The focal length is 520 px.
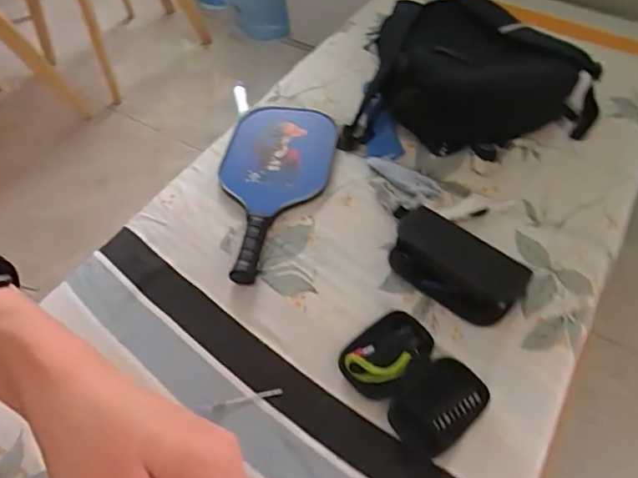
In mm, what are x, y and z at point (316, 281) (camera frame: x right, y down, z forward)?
(-2, 64, 800)

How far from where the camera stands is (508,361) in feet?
2.283

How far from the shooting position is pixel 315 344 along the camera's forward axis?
730 mm

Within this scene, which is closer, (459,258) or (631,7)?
(459,258)

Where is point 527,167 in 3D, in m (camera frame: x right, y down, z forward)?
(0.380, -0.131, 0.906)

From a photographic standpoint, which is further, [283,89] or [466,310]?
[283,89]

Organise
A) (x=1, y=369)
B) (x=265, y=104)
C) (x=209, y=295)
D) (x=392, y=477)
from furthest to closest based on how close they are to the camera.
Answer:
(x=265, y=104)
(x=209, y=295)
(x=392, y=477)
(x=1, y=369)

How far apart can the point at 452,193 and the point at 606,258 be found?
0.267 meters

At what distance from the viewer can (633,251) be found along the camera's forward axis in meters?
1.310

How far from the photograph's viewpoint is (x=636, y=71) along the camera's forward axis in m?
1.038

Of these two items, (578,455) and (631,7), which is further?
(631,7)

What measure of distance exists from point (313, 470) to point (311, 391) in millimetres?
95

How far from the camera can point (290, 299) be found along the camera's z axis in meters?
0.786

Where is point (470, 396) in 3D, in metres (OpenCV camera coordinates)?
(0.194, 0.200, 0.661)

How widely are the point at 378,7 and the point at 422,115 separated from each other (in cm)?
42.8

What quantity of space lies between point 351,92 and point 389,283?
455 mm

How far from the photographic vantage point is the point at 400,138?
974 mm

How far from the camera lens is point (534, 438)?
0.661 m

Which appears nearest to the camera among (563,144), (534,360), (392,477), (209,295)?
(392,477)

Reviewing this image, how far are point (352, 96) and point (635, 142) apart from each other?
0.567m

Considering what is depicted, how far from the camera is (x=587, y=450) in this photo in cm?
99.9

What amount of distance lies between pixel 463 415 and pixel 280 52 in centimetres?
161.9

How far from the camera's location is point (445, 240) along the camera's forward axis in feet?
2.469
